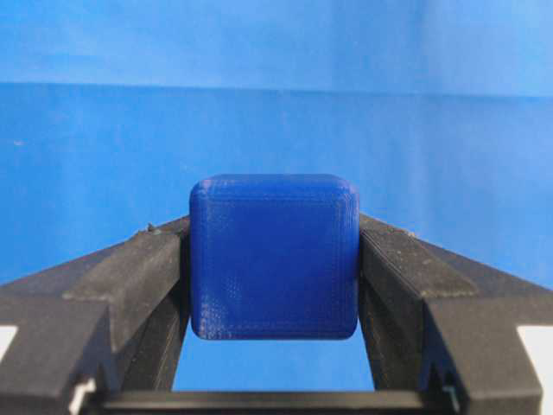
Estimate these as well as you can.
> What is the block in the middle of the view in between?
Two gripper fingers
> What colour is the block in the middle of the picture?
The block is dark blue.
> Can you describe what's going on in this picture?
A dark blue block with rounded corners sits between the two dark fingers of a gripper. Behind it is a plain, brighter blue surface with a thin line running across it near the top.
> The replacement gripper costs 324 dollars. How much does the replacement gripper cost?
324 dollars
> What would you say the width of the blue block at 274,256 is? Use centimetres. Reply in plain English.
Maybe 4.1 centimeters.
